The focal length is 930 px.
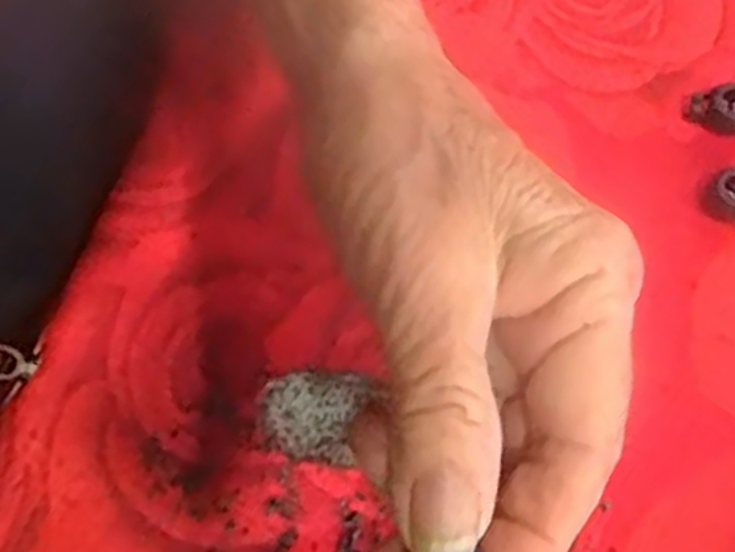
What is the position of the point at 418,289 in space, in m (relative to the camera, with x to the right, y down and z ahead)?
(0.010, 0.002, 0.183)

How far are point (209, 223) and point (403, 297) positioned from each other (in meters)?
0.117

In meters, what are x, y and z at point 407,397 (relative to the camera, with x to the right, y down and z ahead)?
(0.008, 0.023, 0.183)

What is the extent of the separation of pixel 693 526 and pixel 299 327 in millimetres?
120

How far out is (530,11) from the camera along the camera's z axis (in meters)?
0.290

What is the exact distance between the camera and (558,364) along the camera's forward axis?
188mm

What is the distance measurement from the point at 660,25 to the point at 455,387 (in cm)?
16.2

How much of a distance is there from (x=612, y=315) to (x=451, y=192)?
1.66 inches

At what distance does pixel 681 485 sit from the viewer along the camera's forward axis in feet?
0.792

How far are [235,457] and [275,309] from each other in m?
0.042

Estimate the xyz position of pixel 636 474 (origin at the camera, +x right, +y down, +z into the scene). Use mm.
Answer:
(72, 53, 245)

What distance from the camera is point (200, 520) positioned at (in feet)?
0.838

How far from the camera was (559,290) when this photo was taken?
0.190 m

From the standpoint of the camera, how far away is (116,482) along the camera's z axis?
0.864ft

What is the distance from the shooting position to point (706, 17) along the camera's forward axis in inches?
10.96

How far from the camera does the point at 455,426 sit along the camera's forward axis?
17.9cm

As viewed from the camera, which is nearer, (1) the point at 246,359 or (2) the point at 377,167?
(2) the point at 377,167

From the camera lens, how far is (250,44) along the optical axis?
30.1 cm

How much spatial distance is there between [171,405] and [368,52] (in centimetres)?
11.7
